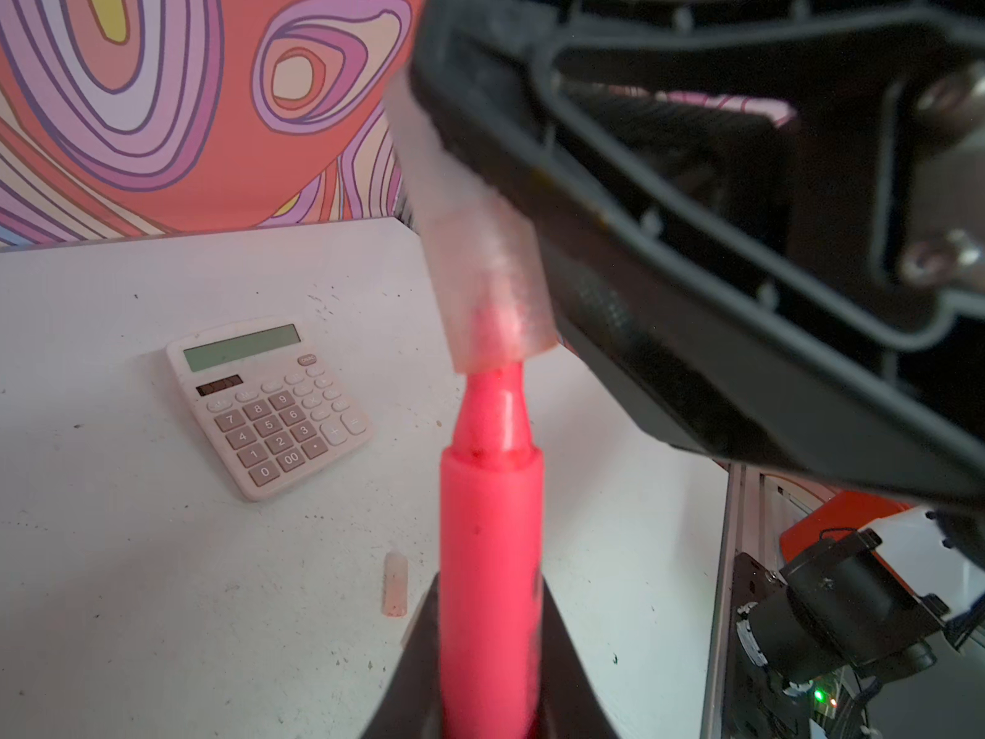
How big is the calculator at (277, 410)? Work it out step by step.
Physical size ≈ 14.7 cm
Opposite edges: (225, 326), (315, 472)
Size in the image = √((315 - 225)² + (472 - 326)²) = 172 px
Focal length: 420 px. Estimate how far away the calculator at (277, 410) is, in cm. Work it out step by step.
Distance from the camera = focal length × physical size / size in the image = 420 × 14.7 / 172 = 35.9 cm
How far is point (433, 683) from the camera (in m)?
0.066
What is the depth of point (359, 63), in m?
0.609
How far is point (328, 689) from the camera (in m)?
0.251
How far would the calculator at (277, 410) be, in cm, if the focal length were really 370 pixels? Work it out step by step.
Distance from the camera = focal length × physical size / size in the image = 370 × 14.7 / 172 = 31.6 cm
